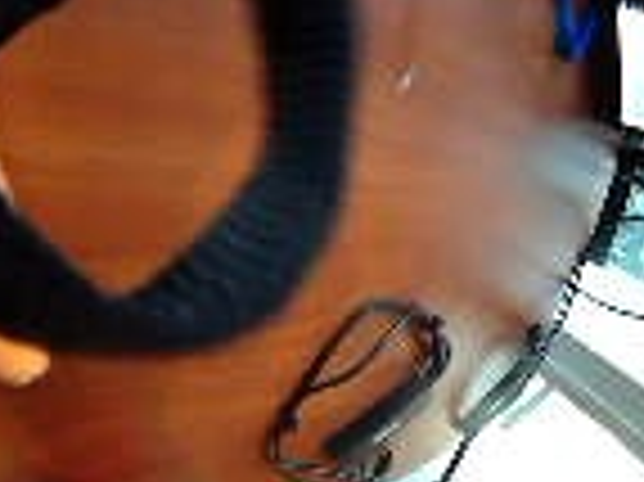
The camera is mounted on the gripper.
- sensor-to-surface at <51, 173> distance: 8.1 cm
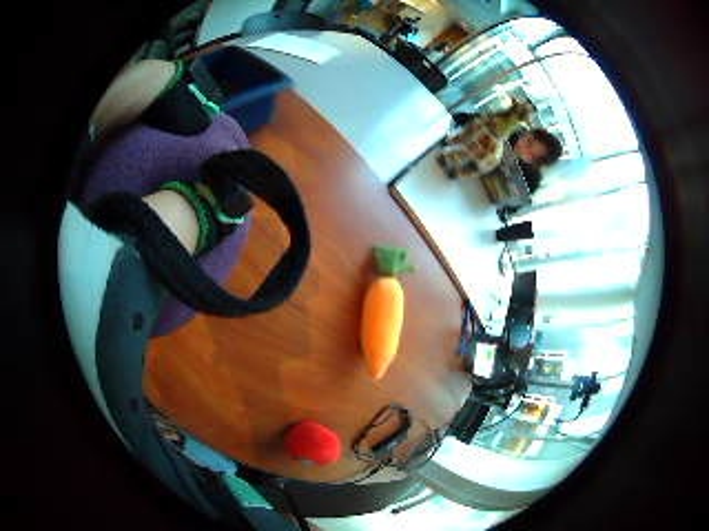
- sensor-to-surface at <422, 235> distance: 37.3 cm
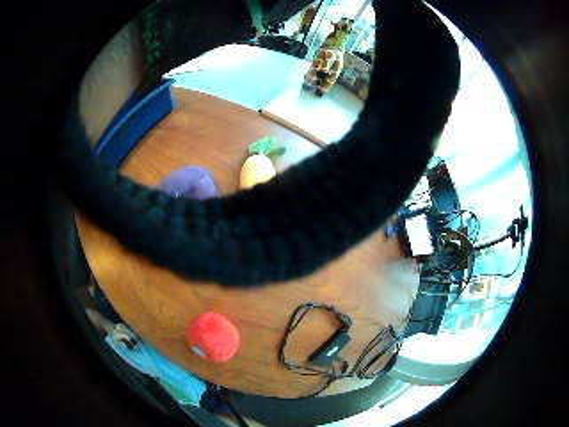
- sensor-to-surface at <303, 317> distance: 20.2 cm
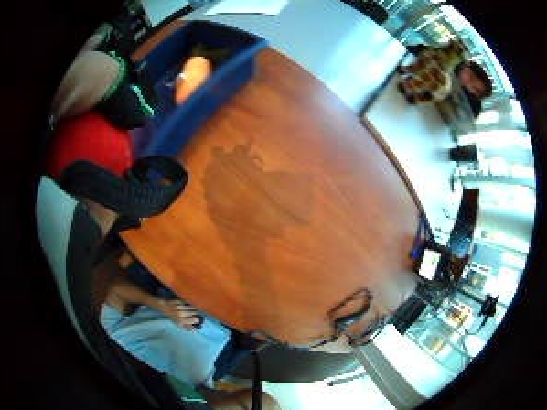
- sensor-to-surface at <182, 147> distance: 21.9 cm
